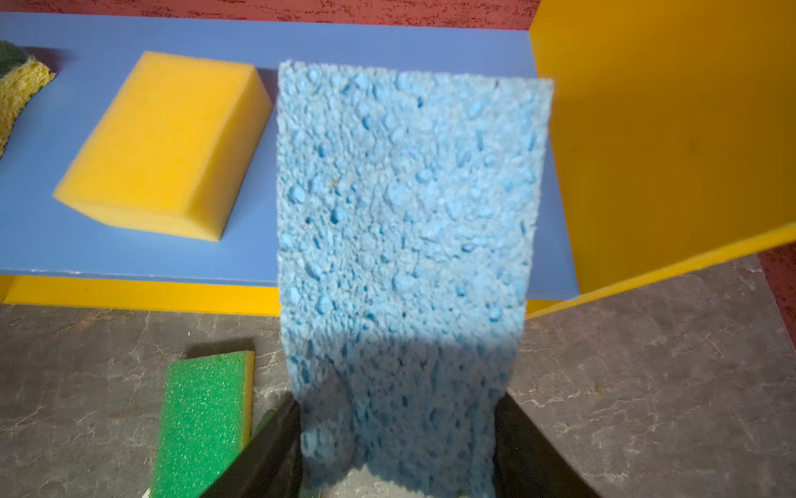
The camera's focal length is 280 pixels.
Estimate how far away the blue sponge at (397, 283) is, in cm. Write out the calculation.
Actual size ≈ 6.6 cm
Edge pixels: (278, 275), (527, 292)
Size in pixels = √((527 - 278)² + (292 - 275)²) = 250 px
Depth = focal length × actual size / size in pixels = 280 × 6.6 / 250 = 7.4 cm
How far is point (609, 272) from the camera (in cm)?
13.1
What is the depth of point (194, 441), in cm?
23.0
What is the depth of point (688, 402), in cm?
26.1
